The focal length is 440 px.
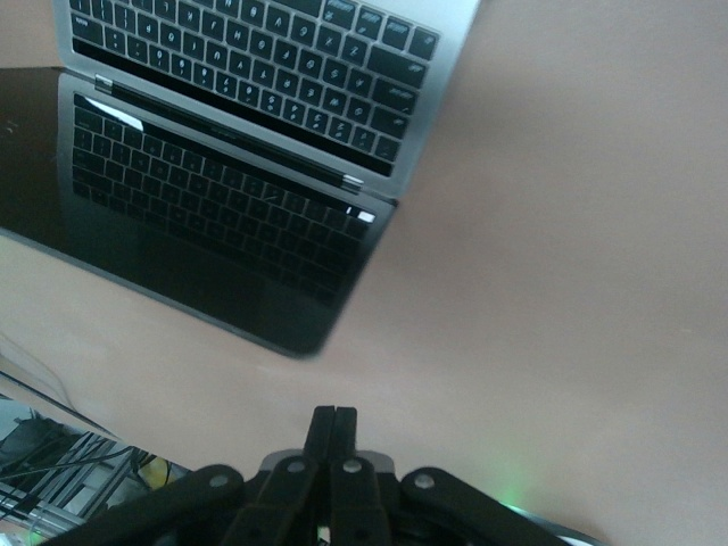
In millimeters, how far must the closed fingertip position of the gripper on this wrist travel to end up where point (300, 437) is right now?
433

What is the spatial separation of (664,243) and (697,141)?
75 mm

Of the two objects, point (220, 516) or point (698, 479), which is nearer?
point (220, 516)

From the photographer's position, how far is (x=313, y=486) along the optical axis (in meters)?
0.11

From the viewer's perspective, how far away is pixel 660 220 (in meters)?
0.31

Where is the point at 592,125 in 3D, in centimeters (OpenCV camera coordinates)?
(15.1, -10.0, 29.2)

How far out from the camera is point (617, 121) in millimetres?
287

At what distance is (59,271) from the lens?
49.8 cm

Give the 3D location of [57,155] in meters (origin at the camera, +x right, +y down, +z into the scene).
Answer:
(-0.244, -0.094, 0.344)

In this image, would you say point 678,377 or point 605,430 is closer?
point 678,377

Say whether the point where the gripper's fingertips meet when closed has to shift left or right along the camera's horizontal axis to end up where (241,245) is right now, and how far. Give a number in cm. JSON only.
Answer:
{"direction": "left", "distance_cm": 8.8}

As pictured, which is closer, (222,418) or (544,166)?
(544,166)

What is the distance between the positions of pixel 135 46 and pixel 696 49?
377mm

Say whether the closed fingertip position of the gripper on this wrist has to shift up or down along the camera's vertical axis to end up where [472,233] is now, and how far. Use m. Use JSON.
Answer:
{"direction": "up", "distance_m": 0.093}

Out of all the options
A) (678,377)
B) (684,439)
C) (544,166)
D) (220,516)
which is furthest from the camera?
(684,439)

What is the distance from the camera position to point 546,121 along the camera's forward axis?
0.975ft

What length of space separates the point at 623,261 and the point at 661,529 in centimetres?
35.9

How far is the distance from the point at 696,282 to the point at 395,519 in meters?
0.34

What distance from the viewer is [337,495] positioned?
104 millimetres

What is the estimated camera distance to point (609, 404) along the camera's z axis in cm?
41.4

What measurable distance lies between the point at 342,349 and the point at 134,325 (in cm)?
26.0

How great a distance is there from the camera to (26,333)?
0.59m

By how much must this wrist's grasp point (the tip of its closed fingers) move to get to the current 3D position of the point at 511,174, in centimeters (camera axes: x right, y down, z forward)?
(11.7, -13.3, 15.8)

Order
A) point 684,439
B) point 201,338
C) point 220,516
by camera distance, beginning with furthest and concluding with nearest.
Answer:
point 201,338 > point 684,439 > point 220,516

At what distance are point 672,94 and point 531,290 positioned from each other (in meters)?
0.17

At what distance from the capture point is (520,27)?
272 millimetres

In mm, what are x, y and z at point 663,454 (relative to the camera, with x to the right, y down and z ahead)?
(293, 178, 431)
